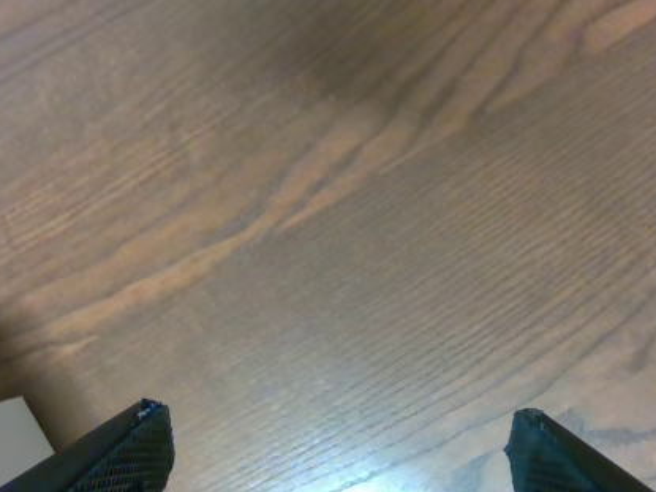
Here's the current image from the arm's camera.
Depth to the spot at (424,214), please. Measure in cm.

32.2 cm.

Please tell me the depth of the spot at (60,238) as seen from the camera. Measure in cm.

35.5 cm.

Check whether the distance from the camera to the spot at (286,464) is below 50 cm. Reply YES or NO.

YES.

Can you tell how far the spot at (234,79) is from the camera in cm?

34.7 cm.

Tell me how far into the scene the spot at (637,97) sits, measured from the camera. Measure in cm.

31.0 cm.

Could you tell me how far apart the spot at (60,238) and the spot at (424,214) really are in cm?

24.7 cm.

